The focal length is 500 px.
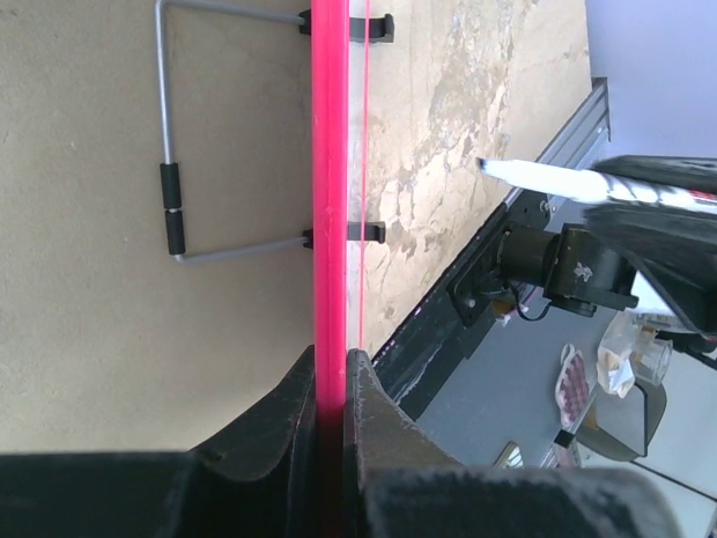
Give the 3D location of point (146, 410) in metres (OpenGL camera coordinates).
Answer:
(-0.137, -0.091, -0.320)

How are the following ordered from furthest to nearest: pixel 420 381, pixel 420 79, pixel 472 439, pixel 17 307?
pixel 472 439
pixel 420 381
pixel 420 79
pixel 17 307

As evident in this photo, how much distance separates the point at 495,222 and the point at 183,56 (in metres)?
0.382

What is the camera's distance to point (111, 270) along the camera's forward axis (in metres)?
0.286

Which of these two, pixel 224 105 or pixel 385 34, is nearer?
pixel 224 105

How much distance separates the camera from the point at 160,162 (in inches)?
11.44

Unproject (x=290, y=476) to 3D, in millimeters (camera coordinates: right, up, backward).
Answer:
(-9, -29, -69)

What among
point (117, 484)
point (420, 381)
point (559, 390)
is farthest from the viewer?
point (559, 390)

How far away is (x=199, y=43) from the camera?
0.291 meters

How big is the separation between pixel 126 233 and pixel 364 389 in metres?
0.231

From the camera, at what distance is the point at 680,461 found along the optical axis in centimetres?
231.3

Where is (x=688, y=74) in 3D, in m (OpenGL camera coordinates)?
(0.406, 0.238, -0.602)

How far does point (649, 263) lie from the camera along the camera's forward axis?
0.166m

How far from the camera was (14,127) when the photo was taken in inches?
9.40

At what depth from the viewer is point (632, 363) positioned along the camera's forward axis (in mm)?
898

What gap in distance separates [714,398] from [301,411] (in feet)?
9.640

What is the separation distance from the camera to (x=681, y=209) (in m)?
0.138

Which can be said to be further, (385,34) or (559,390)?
(559,390)

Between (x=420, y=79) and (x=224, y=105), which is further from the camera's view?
(x=420, y=79)

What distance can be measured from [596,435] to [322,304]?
1258mm

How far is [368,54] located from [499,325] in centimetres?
38.1

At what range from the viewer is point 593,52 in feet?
2.146

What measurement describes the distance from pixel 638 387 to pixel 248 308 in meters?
0.999
